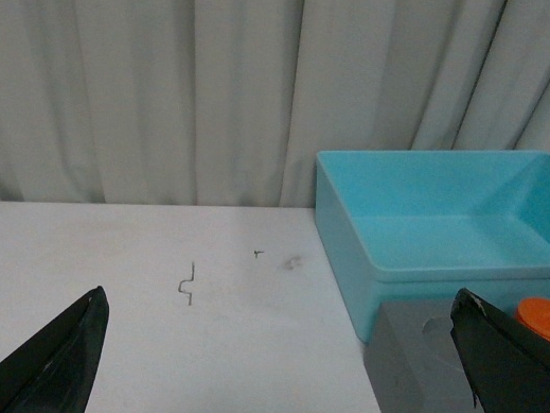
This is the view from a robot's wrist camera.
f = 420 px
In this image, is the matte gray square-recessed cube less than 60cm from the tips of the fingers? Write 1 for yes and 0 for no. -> 1
